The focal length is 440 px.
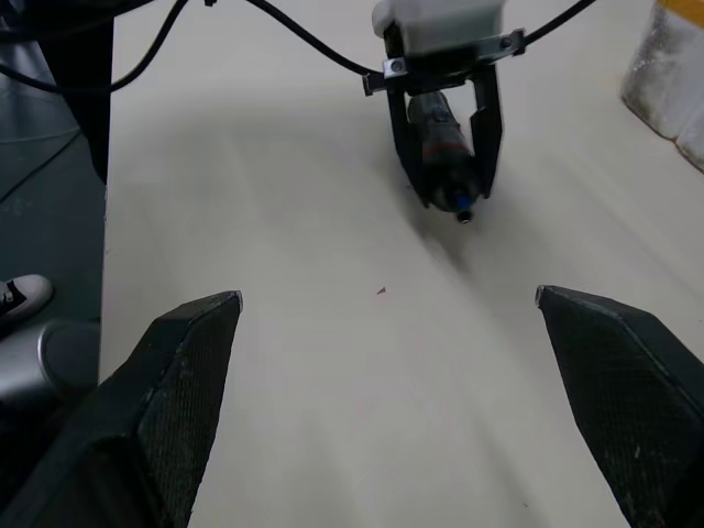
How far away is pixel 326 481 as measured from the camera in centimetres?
20.0

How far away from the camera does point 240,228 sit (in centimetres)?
29.2

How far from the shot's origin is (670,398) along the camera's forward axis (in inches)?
2.40

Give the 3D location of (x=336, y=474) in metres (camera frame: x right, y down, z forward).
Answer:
(-0.005, 0.098, 0.202)

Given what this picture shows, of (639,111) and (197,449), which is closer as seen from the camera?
(197,449)

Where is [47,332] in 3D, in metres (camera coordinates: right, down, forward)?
(-0.247, 0.056, 0.356)

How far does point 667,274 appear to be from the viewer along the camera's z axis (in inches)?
11.16

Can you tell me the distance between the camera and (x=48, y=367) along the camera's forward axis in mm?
338

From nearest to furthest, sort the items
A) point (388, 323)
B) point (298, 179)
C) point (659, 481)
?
point (659, 481) → point (388, 323) → point (298, 179)

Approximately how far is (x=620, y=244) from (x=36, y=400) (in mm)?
445

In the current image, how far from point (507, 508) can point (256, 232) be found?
0.688ft

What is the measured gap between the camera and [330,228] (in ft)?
0.965

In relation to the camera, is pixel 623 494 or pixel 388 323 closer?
pixel 623 494

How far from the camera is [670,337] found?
0.070 meters

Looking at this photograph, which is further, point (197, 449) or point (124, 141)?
point (124, 141)

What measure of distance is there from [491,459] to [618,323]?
0.160 meters

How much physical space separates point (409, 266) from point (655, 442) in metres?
0.215

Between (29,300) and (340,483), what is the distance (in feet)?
3.927

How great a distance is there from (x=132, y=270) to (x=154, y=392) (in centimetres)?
23.9

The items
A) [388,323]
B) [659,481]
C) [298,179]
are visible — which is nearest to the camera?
[659,481]

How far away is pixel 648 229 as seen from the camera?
1.012 feet

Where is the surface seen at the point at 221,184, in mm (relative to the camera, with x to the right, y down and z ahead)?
(-91, -59, 316)

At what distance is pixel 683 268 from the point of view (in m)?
0.287
